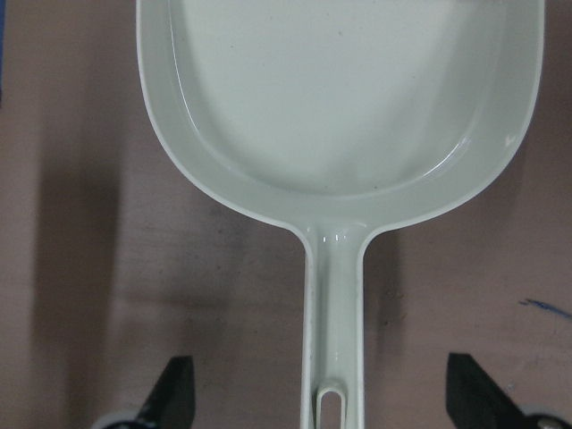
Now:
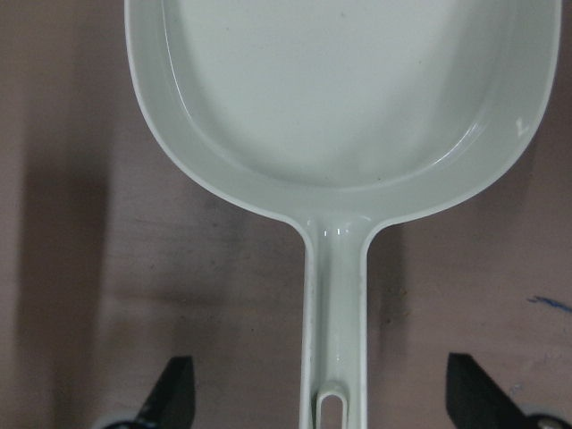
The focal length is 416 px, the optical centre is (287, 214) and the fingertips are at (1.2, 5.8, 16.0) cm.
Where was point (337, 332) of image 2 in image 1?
[335, 332]
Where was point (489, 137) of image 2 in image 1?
[478, 148]
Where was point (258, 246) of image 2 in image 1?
[261, 251]
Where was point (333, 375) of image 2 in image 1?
[332, 373]
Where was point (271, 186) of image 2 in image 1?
[273, 194]
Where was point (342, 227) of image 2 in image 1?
[340, 233]
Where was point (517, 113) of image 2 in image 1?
[504, 126]
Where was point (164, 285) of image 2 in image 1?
[172, 289]
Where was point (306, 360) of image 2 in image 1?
[306, 358]
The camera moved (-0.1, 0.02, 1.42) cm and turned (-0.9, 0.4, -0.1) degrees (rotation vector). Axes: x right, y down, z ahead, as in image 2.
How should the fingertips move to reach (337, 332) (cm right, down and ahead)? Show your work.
Same point in image 1: (335, 332)
Lens distortion: small
Without the rotation = (335, 332) rotated by (0.9, -0.4, 0.1) degrees = (332, 325)
Disparity in y = 325 - 332 = -7 px, too small to triangulate
Depth by eye ≈ 19.7 cm
Right of the camera = (x - centre x) × depth / focal length = (337 - 287) × 19.7 / 416 = 2.4 cm
Down from the camera = (y - centre y) × depth / focal length = (332 - 214) × 19.7 / 416 = 5.6 cm
Offset = (right, down, depth) - fingertips = (2.4, 5.6, 19.7) - (1.2, 5.8, 16.0) = (1.2, -0.2, 3.7) cm
Would the fingertips close on that exact spot? no
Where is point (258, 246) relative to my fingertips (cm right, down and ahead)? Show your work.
Same point in image 1: (261, 251)
Lens distortion: small
Without the rotation = (261, 251) rotated by (0.9, -0.4, 0.1) degrees = (258, 244)
Disparity in y = 244 - 246 = -2 px, too small to triangulate
Depth by eye ≈ 26.6 cm
Right of the camera = (x - centre x) × depth / focal length = (258 - 287) × 26.6 / 416 = -1.9 cm
Down from the camera = (y - centre y) × depth / focal length = (246 - 214) × 26.6 / 416 = 2.0 cm
Offset = (right, down, depth) - fingertips = (-1.9, 2.0, 26.6) - (1.2, 5.8, 16.0) = (-3.1, -3.8, 10.6) cm
Would the fingertips close on that exact spot? no
